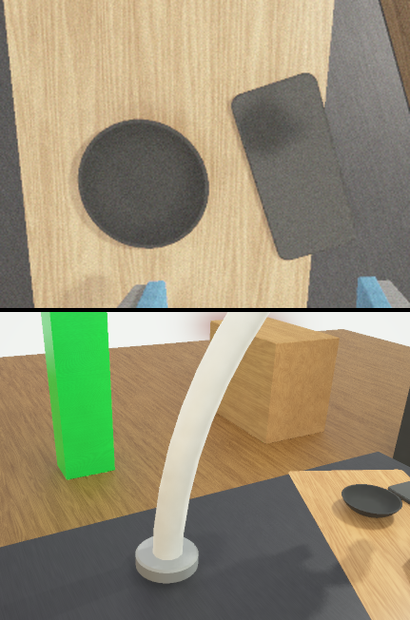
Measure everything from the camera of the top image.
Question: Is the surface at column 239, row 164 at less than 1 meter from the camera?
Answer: yep

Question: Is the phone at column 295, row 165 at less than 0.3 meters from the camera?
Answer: nope

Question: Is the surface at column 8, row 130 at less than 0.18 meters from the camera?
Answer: nope

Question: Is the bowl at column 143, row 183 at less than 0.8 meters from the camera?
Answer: yep

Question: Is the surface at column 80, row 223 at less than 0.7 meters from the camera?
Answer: yep

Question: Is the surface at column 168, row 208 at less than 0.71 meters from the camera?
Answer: yep

